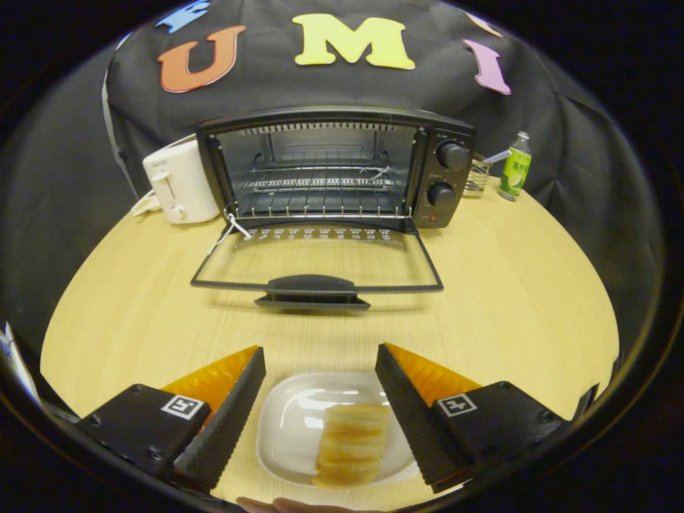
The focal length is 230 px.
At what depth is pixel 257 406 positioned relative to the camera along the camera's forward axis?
0.149m

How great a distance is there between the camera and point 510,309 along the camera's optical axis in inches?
8.70

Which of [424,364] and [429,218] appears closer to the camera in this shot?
[424,364]

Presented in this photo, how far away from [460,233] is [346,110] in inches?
9.94

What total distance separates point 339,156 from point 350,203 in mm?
178

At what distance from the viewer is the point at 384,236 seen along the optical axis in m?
0.311

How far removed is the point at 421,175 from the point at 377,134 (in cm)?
21.8

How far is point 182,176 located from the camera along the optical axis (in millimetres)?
259

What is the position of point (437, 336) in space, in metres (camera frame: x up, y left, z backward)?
(-0.088, -0.096, -0.203)

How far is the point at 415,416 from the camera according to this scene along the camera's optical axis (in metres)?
0.074

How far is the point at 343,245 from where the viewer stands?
0.296m

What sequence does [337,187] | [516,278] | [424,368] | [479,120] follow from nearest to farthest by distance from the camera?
[424,368]
[516,278]
[337,187]
[479,120]

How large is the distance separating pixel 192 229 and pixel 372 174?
1.034ft

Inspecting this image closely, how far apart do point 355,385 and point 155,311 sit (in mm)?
250

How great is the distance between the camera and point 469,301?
233 millimetres

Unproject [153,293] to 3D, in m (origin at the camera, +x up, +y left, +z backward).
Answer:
(-0.054, 0.248, -0.232)

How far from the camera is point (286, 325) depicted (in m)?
0.213

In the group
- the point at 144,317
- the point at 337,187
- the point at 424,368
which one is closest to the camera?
the point at 424,368

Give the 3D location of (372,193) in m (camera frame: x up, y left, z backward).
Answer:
(0.111, -0.049, -0.347)

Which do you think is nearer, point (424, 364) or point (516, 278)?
point (424, 364)

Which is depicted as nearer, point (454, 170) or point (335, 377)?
point (335, 377)

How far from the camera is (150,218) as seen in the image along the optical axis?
365 mm

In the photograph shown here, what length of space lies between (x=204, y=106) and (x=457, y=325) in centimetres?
79.5
